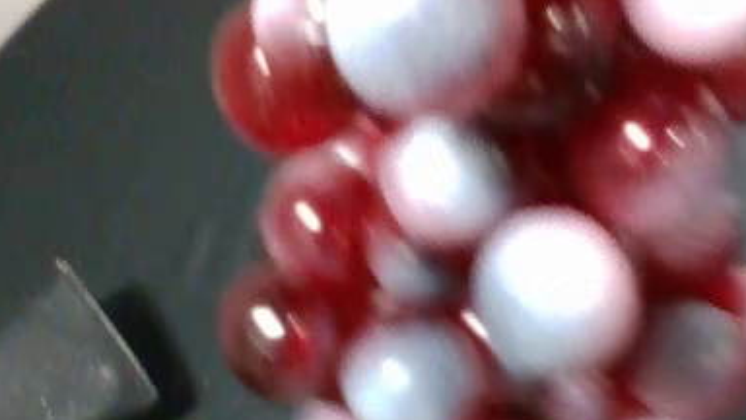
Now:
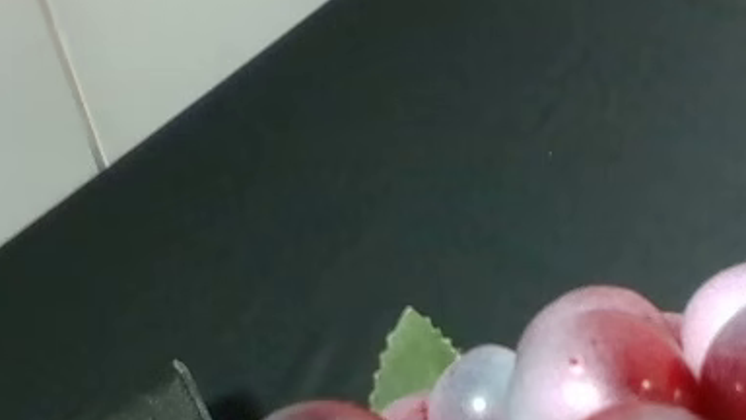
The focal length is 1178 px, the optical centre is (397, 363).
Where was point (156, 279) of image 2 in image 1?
[30, 191]
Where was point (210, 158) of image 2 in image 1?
[62, 64]
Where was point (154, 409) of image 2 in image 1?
[46, 311]
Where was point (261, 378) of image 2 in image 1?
[148, 268]
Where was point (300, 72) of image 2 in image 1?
out of view
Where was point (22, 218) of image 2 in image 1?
out of view
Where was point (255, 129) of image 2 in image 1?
[101, 28]
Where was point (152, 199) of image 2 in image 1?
[12, 114]
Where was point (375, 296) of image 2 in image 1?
[244, 172]
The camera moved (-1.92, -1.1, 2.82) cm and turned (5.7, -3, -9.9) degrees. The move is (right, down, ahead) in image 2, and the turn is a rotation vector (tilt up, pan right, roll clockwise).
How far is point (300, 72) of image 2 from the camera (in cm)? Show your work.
Same point in image 1: out of view, so can't triangulate
Depth by eye ~ 57.9 cm
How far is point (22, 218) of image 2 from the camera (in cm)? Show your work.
Same point in image 1: out of view, so can't triangulate
Depth by eye ~ 50.6 cm
